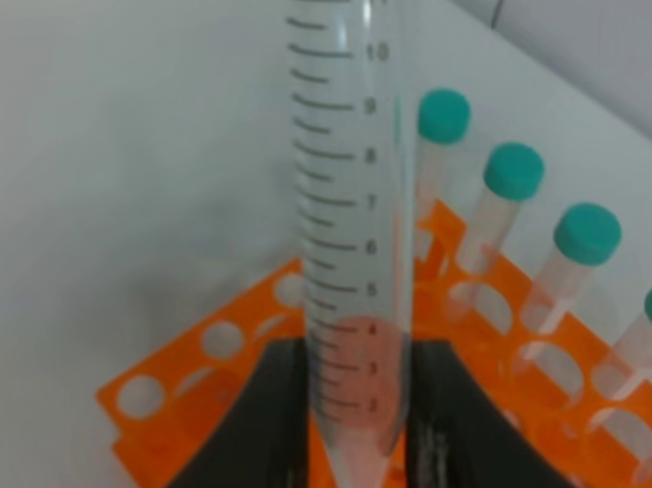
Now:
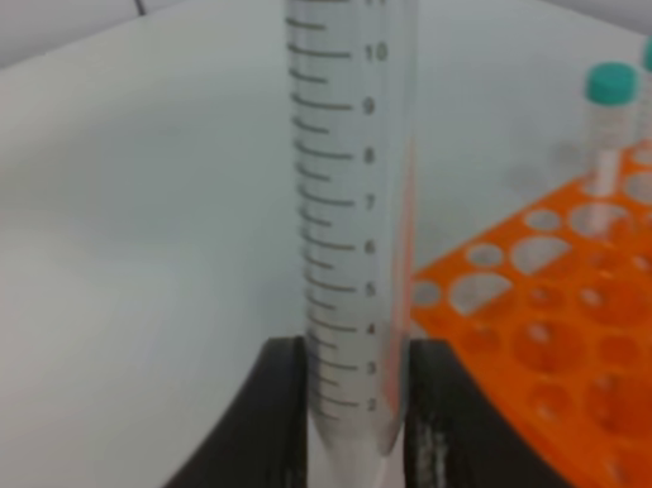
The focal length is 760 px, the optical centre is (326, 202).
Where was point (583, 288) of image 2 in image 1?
hidden
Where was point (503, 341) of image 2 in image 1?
hidden
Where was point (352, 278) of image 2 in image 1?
moved
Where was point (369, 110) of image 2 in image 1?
moved
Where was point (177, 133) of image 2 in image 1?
out of view
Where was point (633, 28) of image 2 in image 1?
out of view
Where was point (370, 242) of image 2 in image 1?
moved
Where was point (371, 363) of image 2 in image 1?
moved
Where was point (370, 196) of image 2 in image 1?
moved
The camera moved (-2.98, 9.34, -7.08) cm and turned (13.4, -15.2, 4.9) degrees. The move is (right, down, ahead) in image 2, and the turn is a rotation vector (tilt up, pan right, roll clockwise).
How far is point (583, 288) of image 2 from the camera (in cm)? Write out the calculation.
In image 1: hidden, so can't triangulate
Estimated depth: about 32.4 cm
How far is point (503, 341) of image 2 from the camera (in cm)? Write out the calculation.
In image 1: hidden, so can't triangulate
Estimated depth: about 30.2 cm
